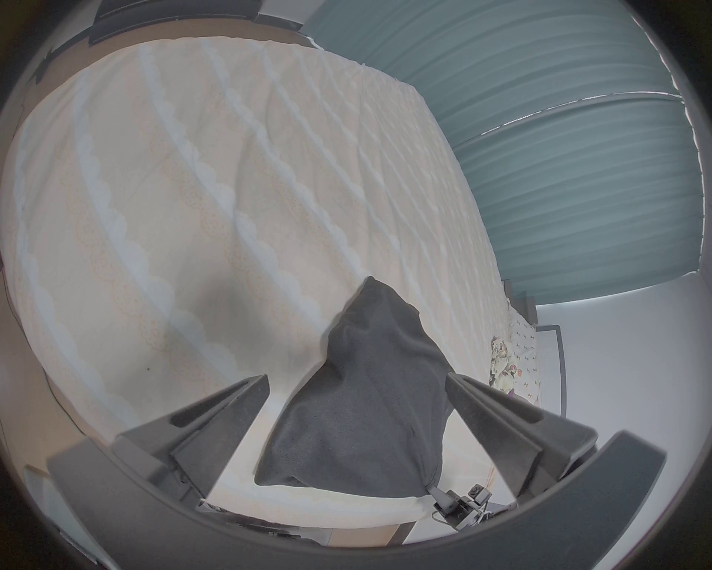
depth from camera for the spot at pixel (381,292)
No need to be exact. 21 cm
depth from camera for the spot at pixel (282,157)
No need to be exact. 16 cm
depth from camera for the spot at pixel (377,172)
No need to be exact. 27 cm
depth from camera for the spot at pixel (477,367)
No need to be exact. 51 cm
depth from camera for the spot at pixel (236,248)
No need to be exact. 13 cm
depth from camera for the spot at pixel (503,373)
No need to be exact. 63 cm
